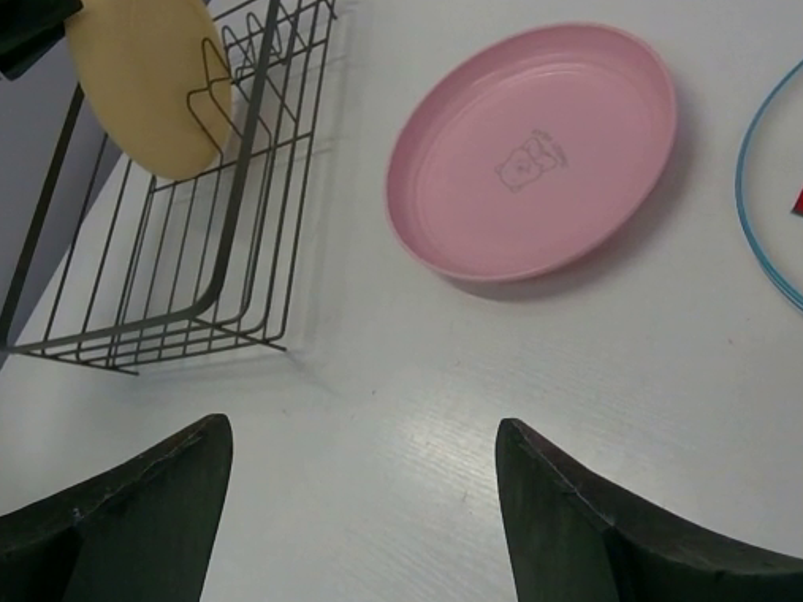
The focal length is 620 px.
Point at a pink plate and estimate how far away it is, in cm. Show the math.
Pixel: (537, 146)
Endpoints: (393, 223), (670, 84)
Size in pixels = sqrt((670 - 393)**2 + (223 - 84)**2) = 310 px
Physical size ~ 19.6 cm
Depth = focal length * physical size / size in pixels = 620 * 19.6 / 310 = 39.2 cm
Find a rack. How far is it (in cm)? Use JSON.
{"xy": [189, 260], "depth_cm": 59.6}
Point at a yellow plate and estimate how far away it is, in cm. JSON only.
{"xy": [143, 38], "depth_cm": 47.8}
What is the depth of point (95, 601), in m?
0.081
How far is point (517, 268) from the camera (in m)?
0.399
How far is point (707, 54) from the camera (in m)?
0.391
